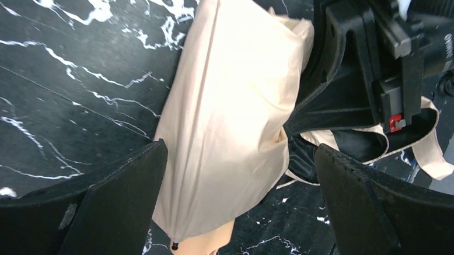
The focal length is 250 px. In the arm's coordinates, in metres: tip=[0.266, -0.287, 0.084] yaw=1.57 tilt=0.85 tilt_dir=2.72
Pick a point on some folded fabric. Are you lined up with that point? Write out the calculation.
Folded fabric: pixel (228, 109)
Going straight down, the gripper lands at: (239, 147)
Error right in the picture ≈ -0.008 m
Error up in the picture ≈ 0.023 m
Picture right, in the arm's axes = (cos(yaw), sin(yaw)) = (cos(1.57), sin(1.57)) = (0.001, 1.000)
Picture up, in the arm's axes = (-sin(yaw), cos(yaw)) = (-1.000, 0.001)
Move = error right * picture right + error up * picture up = -0.008 * (0.001, 1.000) + 0.023 * (-1.000, 0.001) = (-0.023, -0.008) m
Target = tip + move = (0.266, -0.287) + (-0.023, -0.008) = (0.243, -0.295) m
Length of the move = sqrt((-0.023)^2 + (-0.008)^2) = 0.024 m
Lined up (within 0.02 m)? 0.024 >= 0.02, so no
